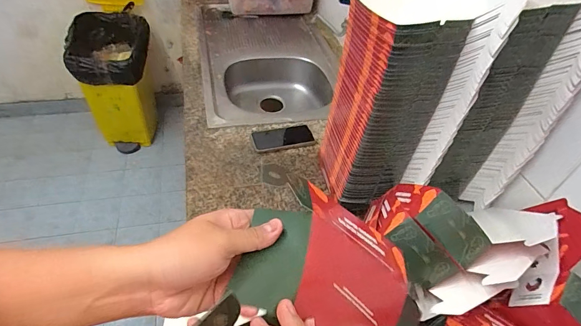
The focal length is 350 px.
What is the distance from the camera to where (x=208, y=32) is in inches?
54.66

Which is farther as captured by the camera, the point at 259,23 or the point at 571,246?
the point at 259,23

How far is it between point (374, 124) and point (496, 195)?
11.51 inches

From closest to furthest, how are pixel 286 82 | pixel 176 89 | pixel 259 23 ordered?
pixel 286 82
pixel 259 23
pixel 176 89

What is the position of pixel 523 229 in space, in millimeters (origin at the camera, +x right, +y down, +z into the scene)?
(397, 114, 609)

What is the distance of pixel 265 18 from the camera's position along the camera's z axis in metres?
1.54

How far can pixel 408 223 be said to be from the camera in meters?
0.53

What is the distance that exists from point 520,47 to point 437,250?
316mm

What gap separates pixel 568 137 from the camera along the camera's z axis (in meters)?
0.56

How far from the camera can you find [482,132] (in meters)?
0.63

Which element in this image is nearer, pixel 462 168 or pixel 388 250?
pixel 388 250

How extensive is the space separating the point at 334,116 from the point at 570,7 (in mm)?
413

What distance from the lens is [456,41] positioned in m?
0.52

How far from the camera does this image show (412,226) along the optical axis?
0.53m

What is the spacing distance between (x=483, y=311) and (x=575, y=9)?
1.491 ft

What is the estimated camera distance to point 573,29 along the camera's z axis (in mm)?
513

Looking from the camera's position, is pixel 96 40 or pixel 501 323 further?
pixel 96 40

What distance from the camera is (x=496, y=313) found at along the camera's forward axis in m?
0.56

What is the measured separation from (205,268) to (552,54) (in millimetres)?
586

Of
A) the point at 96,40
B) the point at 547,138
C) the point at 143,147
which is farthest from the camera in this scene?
the point at 143,147

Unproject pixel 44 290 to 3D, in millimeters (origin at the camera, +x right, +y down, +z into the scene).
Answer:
(-210, 109, 291)

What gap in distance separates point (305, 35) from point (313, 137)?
2.217ft

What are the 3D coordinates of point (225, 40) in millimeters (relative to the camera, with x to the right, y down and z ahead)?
(-265, -496, 1409)
